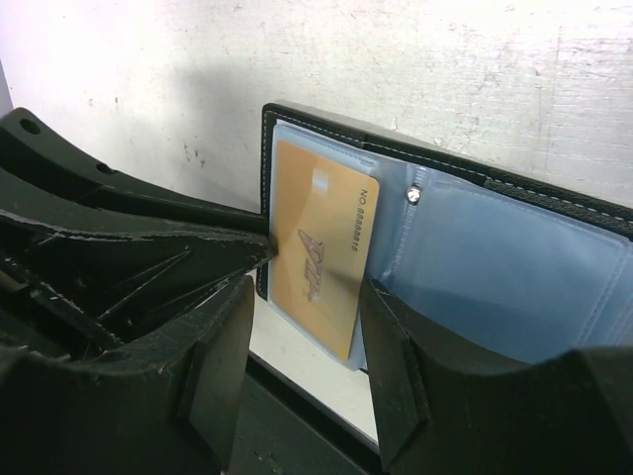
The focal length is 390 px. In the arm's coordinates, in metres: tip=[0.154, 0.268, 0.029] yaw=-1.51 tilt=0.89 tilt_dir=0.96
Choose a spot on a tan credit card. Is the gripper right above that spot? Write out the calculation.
Tan credit card: at (323, 202)
Spot straight below the gripper: (333, 272)
Gap right in the picture ≈ -0.006 m
Gap up in the picture ≈ 0.029 m
Picture right, in the arm's axes = (cos(yaw), sin(yaw)) = (cos(-1.51), sin(-1.51)) = (0.061, -0.998)
Picture up, in the arm's axes = (-sin(yaw), cos(yaw)) = (0.998, 0.061)
Move = gap right × picture right + gap up × picture up = -0.006 × (0.061, -0.998) + 0.029 × (0.998, 0.061) = (0.029, 0.008) m
Goal = tip + move = (0.154, 0.268) + (0.029, 0.008) = (0.183, 0.276) m
Length of the move = √(0.029² + 0.008²) = 0.030 m
Lined up (within 0.02 m)? 0.030 ≥ 0.02, so no
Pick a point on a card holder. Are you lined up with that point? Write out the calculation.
Card holder: at (526, 279)
Spot straight below the gripper: (333, 272)
Gap right in the picture ≈ 0.068 m
Gap up in the picture ≈ 0.020 m
Picture right, in the arm's axes = (cos(yaw), sin(yaw)) = (cos(-1.51), sin(-1.51)) = (0.061, -0.998)
Picture up, in the arm's axes = (-sin(yaw), cos(yaw)) = (0.998, 0.061)
Move = gap right × picture right + gap up × picture up = 0.068 × (0.061, -0.998) + 0.020 × (0.998, 0.061) = (0.024, -0.067) m
Goal = tip + move = (0.154, 0.268) + (0.024, -0.067) = (0.178, 0.201) m
Length of the move = √(0.024² + (-0.067)²) = 0.071 m
Lined up (within 0.02 m)? 0.071 ≥ 0.02, so no
